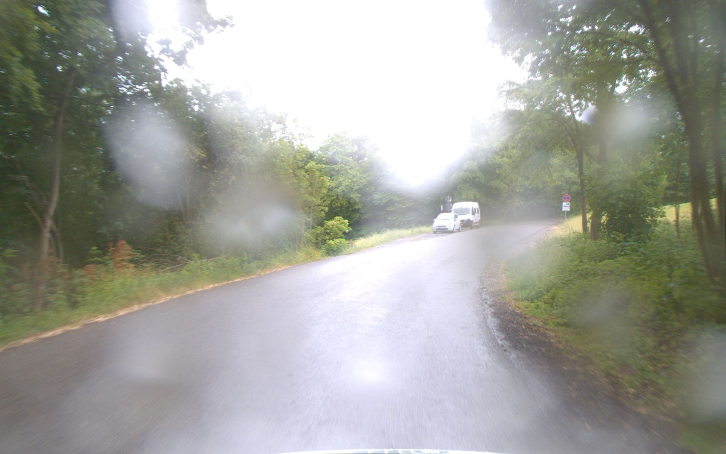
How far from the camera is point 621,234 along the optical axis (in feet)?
48.4

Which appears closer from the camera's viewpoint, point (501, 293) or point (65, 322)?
point (65, 322)

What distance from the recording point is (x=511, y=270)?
723 inches

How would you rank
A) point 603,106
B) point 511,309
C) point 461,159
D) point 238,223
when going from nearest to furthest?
point 511,309
point 603,106
point 238,223
point 461,159

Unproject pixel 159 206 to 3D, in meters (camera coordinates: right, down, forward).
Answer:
(-8.64, -0.67, 25.22)

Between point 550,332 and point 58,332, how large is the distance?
7.06 meters

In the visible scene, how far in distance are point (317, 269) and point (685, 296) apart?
37.8 feet

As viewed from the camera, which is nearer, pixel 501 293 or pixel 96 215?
pixel 501 293

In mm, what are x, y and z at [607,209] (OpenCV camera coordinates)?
(5775, -312, 14776)

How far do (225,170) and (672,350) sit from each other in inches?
833

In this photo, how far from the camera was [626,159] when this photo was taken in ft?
48.4

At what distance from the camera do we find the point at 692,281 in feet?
26.5

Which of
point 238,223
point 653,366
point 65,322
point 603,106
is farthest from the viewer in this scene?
point 238,223

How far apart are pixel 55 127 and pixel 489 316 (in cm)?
1556

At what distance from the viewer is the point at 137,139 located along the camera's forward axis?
22.6 m

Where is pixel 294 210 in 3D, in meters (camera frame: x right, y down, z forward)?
(-3.76, -0.63, 30.97)

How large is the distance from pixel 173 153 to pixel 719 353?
2370 cm

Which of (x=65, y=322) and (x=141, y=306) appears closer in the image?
(x=65, y=322)

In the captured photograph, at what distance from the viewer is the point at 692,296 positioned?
26.8 ft

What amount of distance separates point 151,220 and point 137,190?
1408mm

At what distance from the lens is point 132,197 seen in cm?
2780

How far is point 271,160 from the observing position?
89.2 feet

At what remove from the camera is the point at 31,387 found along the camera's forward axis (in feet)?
17.9
